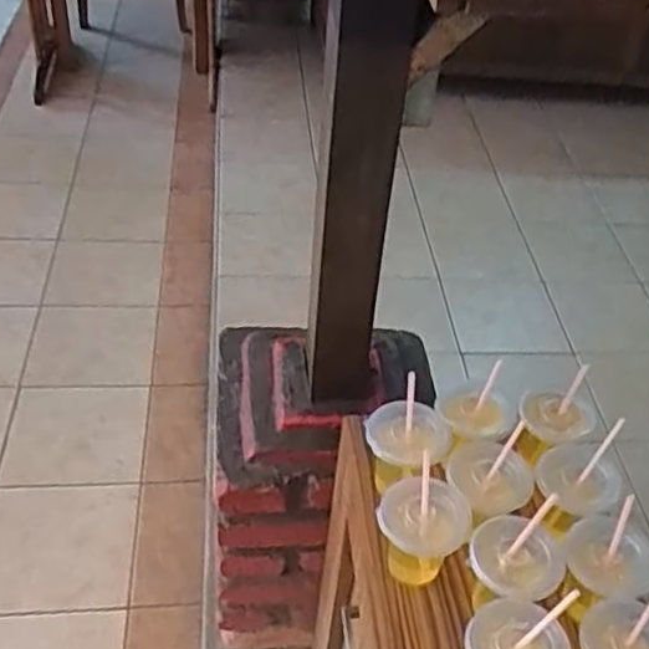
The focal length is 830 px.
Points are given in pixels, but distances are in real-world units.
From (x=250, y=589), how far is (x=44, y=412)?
32.76 inches

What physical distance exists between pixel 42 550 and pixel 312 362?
77.8 cm

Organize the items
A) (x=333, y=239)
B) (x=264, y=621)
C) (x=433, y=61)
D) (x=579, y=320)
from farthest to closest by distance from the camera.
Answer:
(x=579, y=320) → (x=264, y=621) → (x=333, y=239) → (x=433, y=61)

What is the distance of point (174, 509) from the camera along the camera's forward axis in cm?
172.7

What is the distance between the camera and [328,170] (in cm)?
95.3

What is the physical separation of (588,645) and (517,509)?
0.478ft

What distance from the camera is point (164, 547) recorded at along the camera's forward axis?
1.67 meters

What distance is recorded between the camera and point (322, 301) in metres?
1.11

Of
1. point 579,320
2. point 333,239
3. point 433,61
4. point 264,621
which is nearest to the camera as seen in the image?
point 433,61

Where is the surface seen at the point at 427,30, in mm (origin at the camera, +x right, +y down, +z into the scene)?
(101, -287, 819)

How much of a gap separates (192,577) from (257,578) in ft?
1.30

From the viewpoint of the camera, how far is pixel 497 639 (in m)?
0.72

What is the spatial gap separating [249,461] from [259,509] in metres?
0.07

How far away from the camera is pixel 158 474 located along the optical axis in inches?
70.71

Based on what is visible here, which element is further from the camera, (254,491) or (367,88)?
(254,491)

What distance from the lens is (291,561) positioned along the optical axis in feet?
4.00

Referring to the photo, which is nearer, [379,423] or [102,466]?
[379,423]

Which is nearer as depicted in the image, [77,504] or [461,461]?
[461,461]

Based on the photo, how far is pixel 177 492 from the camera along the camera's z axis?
1.75 m

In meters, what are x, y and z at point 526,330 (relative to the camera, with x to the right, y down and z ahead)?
(0.502, 0.014, 2.033)

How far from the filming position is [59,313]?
2142 mm

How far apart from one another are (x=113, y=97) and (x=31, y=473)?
142.5cm

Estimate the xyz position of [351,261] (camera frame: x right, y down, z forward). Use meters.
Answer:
(0.035, -0.080, 1.076)
